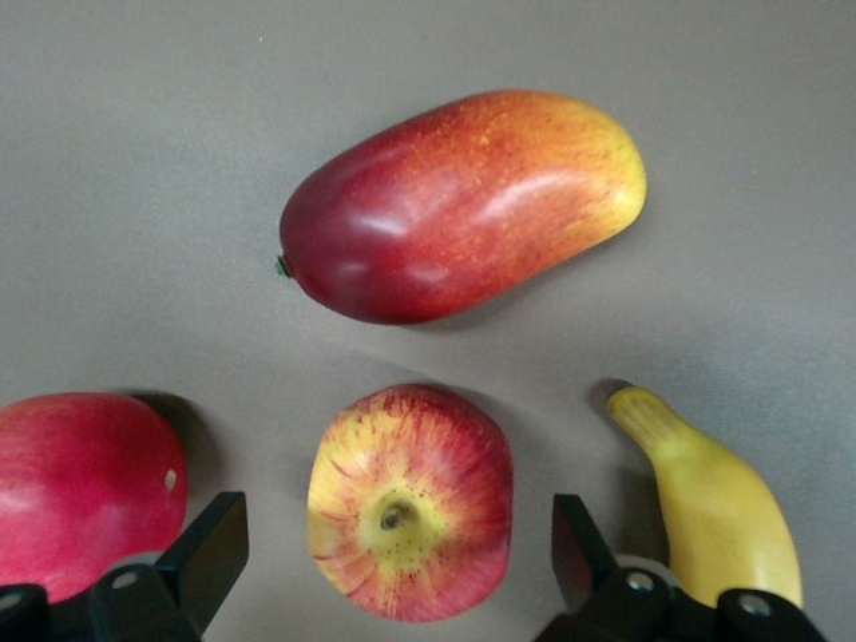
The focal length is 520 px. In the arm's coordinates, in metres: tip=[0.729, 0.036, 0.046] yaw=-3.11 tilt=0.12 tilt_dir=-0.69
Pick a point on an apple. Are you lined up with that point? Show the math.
Apple: at (408, 500)
Spot straight below the gripper: (399, 522)
Gap right in the picture ≈ 0.005 m
Gap up in the picture ≈ 0.012 m
Picture right, in the arm's axes = (cos(yaw), sin(yaw)) = (cos(-3.11), sin(-3.11)) = (-1.000, -0.032)
Picture up, in the arm's axes = (-sin(yaw), cos(yaw)) = (0.032, -1.000)
Move = gap right * picture right + gap up * picture up = 0.005 * (-1.000, -0.032) + 0.012 * (0.032, -1.000) = (-0.005, -0.012) m
Target = tip + move = (0.729, 0.036) + (-0.005, -0.012) = (0.724, 0.024) m
Distance to move = sqrt((-0.005)^2 + (-0.012)^2) = 0.013 m
Lined up (within 0.02 m)? 0.013 < 0.02, so yes
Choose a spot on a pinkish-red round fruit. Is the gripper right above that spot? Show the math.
Pinkish-red round fruit: at (80, 487)
Spot straight below the gripper: (399, 522)
Gap right in the picture ≈ -0.101 m
Gap up in the picture ≈ 0.013 m
Picture right, in the arm's axes = (cos(yaw), sin(yaw)) = (cos(-3.11), sin(-3.11)) = (-1.000, -0.032)
Picture up, in the arm's axes = (-sin(yaw), cos(yaw)) = (0.032, -1.000)
Move = gap right * picture right + gap up * picture up = -0.101 * (-1.000, -0.032) + 0.013 * (0.032, -1.000) = (0.101, -0.010) m
Target = tip + move = (0.729, 0.036) + (0.101, -0.010) = (0.830, 0.026) m
Distance to move = sqrt(0.101^2 + (-0.010)^2) = 0.101 m
Lined up (within 0.02 m)? 0.101 >= 0.02, so no
